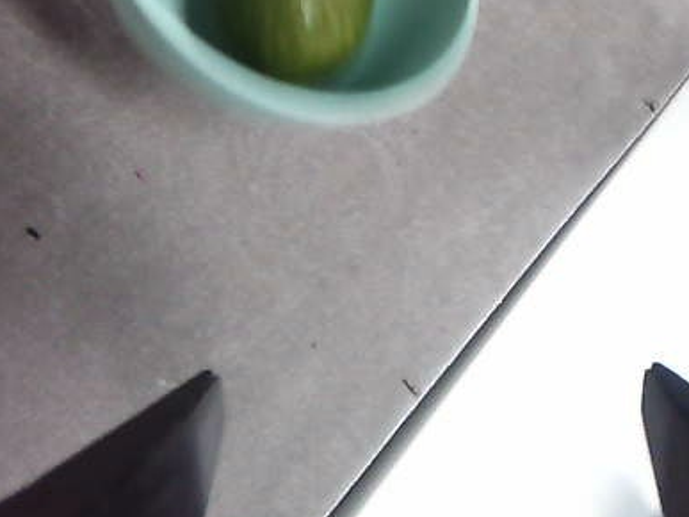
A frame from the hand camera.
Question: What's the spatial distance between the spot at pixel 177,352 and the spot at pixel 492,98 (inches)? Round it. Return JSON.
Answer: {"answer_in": 8}

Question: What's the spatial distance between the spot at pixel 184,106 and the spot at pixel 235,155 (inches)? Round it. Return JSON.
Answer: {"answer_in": 1}

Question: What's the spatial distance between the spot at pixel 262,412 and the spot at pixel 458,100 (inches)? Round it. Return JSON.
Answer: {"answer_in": 7}

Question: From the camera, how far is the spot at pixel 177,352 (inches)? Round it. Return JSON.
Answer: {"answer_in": 13}

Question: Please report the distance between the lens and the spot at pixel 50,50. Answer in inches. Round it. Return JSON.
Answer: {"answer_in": 13}

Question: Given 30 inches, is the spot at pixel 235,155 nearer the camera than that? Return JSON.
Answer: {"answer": true}

